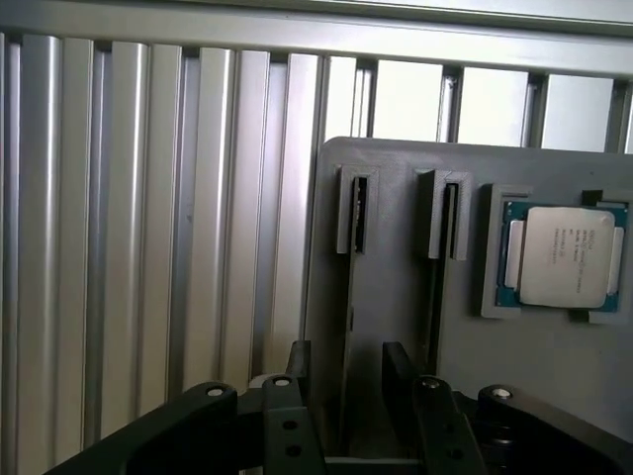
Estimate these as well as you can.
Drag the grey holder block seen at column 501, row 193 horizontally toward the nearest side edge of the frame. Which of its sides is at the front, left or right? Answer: right
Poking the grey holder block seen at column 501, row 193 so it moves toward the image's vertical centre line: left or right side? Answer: right
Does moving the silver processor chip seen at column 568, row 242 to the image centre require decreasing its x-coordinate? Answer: yes
